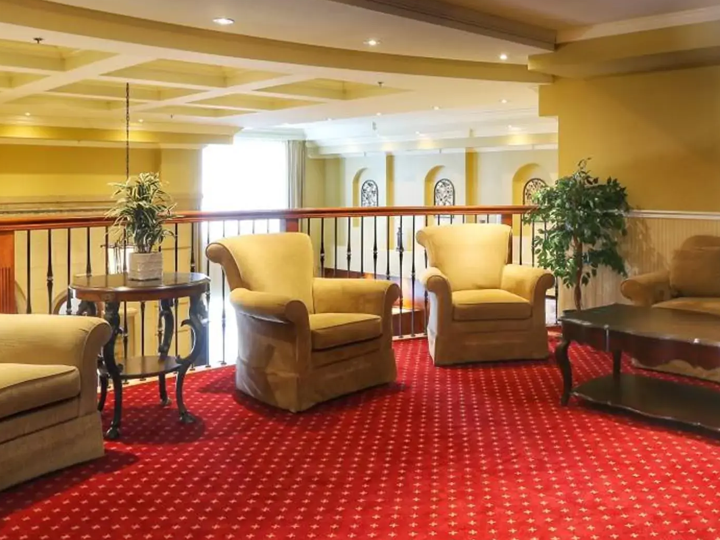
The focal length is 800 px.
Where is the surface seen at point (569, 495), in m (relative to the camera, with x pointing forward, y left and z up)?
(3.36, -0.91, -0.98)

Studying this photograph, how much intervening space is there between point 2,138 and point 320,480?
35.3 feet

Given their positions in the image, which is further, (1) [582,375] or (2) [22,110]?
(2) [22,110]

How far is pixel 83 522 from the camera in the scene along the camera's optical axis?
133 inches

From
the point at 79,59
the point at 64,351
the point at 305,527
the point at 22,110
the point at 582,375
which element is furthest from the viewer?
the point at 22,110

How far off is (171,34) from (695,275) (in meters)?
4.26

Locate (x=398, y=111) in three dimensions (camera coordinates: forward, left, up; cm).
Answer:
(1147, -59, 222)

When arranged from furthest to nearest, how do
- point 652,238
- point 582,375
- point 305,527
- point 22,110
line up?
point 22,110 → point 652,238 → point 582,375 → point 305,527

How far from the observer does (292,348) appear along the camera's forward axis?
476cm

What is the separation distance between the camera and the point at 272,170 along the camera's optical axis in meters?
17.0

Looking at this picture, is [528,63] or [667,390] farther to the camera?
[528,63]

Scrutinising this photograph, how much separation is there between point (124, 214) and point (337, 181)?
13750 mm

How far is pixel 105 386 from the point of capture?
486cm

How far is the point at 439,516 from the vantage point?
325cm

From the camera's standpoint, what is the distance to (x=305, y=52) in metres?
6.96

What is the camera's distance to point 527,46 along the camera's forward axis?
6.47 meters

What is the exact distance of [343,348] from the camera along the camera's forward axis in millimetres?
5007

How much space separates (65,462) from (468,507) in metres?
1.87

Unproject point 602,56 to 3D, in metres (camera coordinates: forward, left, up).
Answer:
(6.35, -1.98, 1.74)

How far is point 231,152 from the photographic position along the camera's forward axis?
16331 mm

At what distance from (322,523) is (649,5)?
440 centimetres

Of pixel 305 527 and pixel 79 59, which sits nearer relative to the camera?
pixel 305 527

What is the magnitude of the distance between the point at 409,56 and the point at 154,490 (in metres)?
4.90
